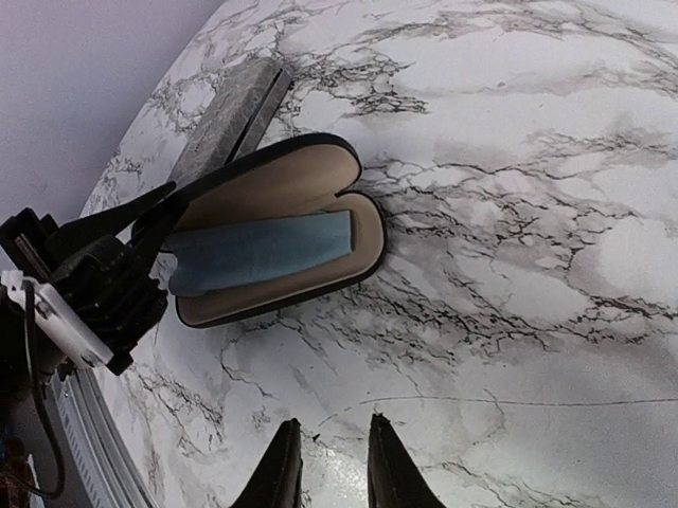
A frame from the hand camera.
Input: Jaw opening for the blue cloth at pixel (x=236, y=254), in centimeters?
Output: 3.9
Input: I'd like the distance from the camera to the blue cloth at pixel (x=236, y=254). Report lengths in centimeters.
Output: 24.0
